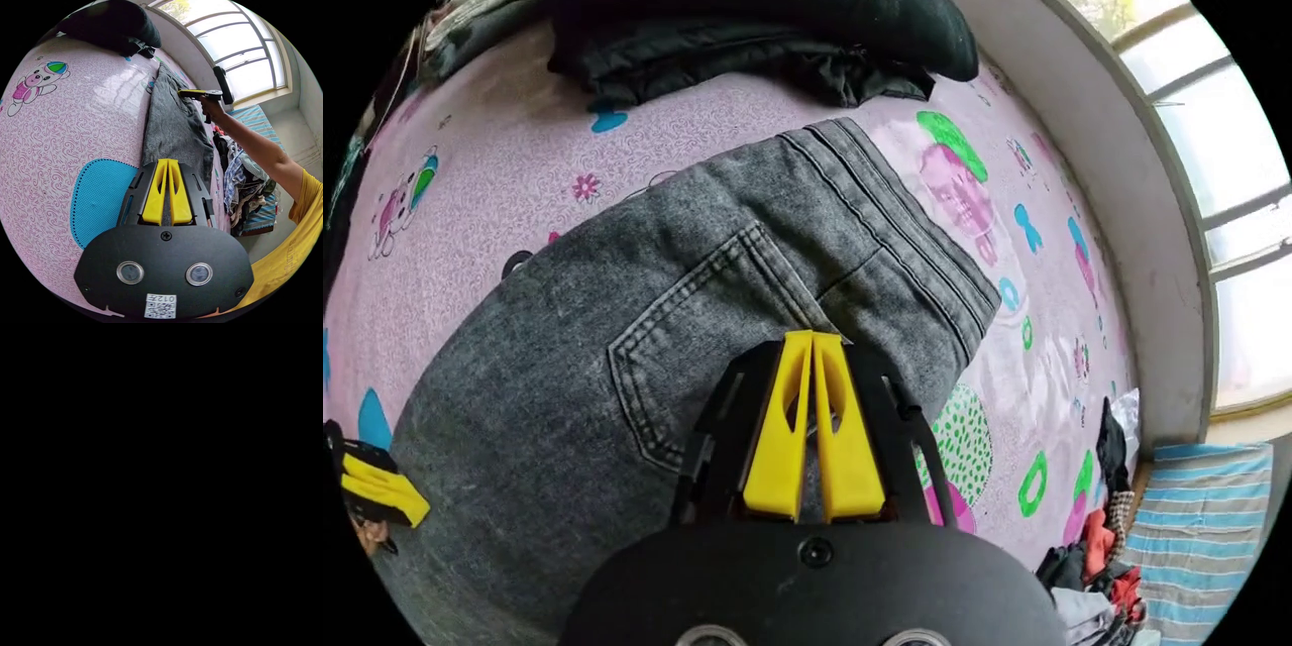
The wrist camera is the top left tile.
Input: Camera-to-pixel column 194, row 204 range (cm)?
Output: 6.8 cm
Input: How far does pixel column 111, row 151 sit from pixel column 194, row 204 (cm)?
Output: 11.2 cm
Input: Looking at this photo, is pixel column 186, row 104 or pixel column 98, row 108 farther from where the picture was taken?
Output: Pixel column 186, row 104
